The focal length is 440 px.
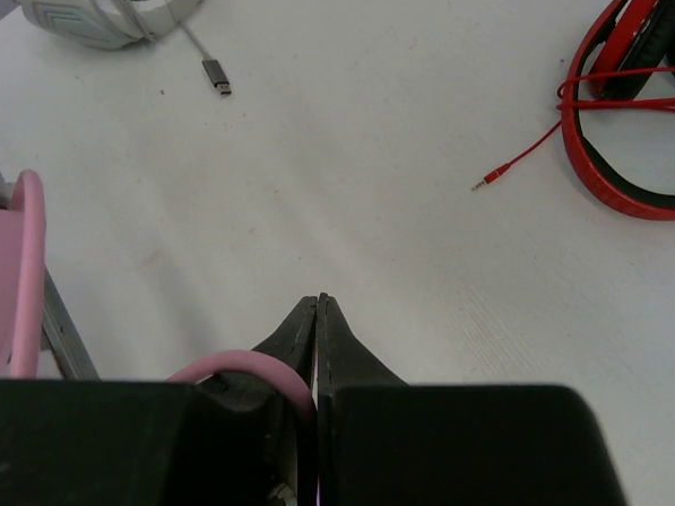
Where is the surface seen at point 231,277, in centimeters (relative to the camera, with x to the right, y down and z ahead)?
(-10.1, 2.3, 42.3)

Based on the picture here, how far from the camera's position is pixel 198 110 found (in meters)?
0.47

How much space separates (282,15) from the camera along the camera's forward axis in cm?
48.0

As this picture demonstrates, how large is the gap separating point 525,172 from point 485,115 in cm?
6.6

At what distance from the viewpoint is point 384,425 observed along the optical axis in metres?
0.03

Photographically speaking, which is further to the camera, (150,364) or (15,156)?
(15,156)

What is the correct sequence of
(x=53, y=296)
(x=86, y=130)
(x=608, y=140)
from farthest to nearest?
(x=86, y=130) > (x=53, y=296) > (x=608, y=140)

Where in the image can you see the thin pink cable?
[250,359]

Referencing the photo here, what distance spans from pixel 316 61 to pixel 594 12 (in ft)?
0.88

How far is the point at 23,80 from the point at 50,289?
0.27m

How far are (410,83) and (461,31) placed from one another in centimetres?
7.3

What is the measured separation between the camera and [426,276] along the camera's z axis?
1.272ft

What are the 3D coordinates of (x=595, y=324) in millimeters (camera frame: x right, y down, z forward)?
(207, 58, 353)

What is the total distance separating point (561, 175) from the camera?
1.261 feet

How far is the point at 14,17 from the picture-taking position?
560mm

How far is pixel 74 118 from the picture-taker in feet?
1.66

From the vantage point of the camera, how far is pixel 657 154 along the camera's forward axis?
14.60 inches

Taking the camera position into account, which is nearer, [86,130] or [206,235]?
[206,235]
